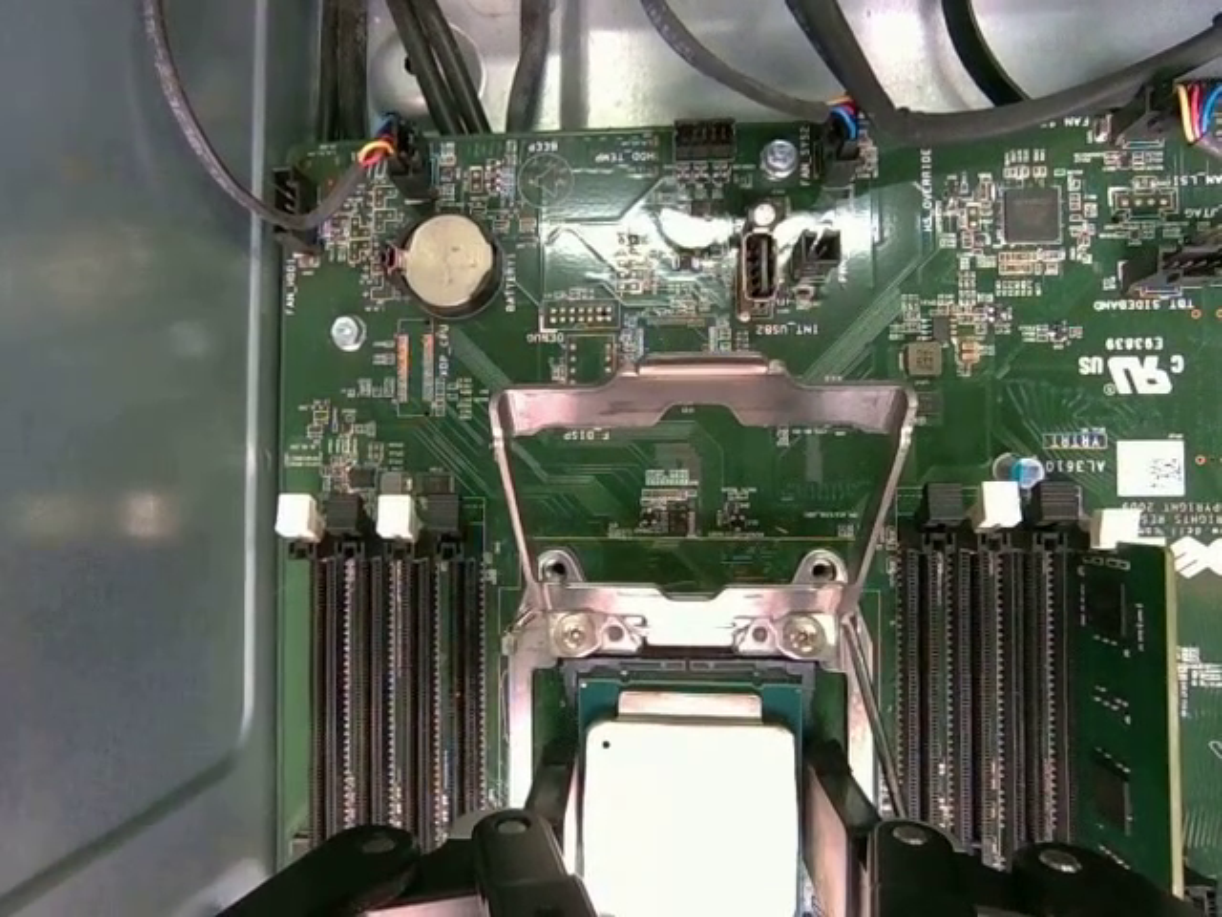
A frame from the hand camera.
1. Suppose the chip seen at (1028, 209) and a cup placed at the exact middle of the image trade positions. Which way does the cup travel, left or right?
Right.
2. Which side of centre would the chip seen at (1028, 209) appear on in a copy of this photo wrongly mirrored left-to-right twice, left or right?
Right.
